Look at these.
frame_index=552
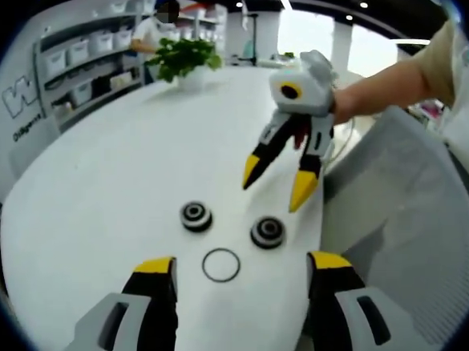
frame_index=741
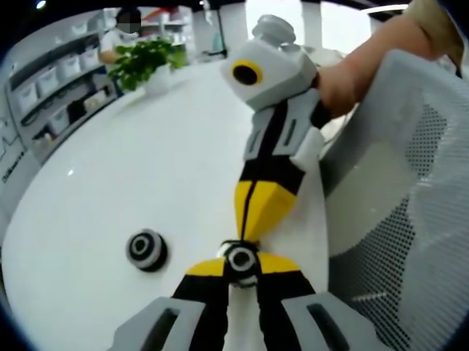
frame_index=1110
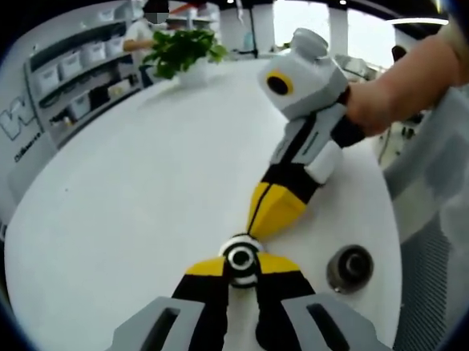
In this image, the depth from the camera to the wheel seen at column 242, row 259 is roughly 118 millimetres.
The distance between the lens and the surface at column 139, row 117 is 474 millimetres.
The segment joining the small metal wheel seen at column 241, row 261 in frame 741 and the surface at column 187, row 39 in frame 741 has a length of 4442 millimetres.
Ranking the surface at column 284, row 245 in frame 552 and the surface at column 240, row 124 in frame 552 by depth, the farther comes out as the surface at column 240, row 124 in frame 552.
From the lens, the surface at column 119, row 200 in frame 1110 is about 209 millimetres away.
